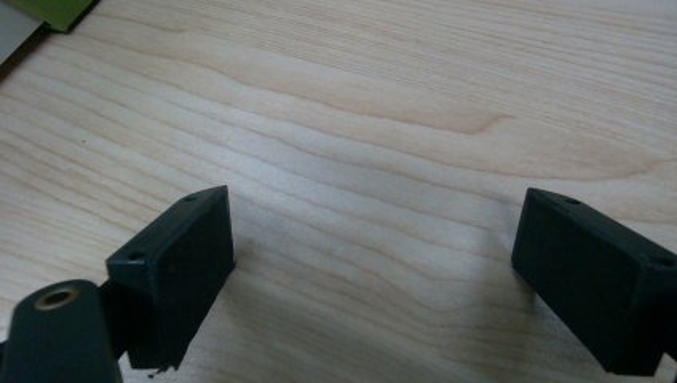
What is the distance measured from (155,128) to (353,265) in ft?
0.278

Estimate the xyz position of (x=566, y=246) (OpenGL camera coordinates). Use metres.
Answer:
(0.048, -0.011, -0.072)

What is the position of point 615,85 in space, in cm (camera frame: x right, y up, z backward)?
(10.5, 4.0, -12.9)

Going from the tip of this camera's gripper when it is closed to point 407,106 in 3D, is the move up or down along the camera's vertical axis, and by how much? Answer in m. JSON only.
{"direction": "up", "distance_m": 0.039}

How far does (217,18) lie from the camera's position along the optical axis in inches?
5.87

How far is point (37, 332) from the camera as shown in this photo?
4.7 cm

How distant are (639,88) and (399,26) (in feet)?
0.307

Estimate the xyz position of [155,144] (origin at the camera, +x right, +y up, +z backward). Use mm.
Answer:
(-63, 17, -119)

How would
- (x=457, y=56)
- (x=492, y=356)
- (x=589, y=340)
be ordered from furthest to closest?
(x=457, y=56), (x=492, y=356), (x=589, y=340)

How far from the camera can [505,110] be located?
0.124 metres

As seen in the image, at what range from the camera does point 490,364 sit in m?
0.087

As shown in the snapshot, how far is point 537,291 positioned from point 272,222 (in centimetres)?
7.2

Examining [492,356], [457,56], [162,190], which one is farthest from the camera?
[457,56]

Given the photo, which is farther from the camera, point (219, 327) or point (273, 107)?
point (273, 107)

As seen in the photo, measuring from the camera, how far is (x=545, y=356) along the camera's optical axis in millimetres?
87

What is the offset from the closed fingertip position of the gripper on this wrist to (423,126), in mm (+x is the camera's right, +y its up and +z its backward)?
(21, 31, -9)

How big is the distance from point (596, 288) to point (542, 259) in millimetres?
15

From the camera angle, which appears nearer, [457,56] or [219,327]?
[219,327]

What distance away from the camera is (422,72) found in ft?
0.436

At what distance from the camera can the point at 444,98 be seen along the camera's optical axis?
0.127m

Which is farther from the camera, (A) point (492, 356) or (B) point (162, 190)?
(B) point (162, 190)

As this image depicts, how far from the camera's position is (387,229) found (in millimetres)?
104

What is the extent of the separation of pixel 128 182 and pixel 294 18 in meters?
0.095

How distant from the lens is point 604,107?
0.408ft

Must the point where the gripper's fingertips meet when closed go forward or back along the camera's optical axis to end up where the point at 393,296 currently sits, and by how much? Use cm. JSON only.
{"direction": "back", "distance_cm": 1.8}

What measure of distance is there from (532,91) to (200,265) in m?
0.127

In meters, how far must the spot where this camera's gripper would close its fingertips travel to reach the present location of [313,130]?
0.036
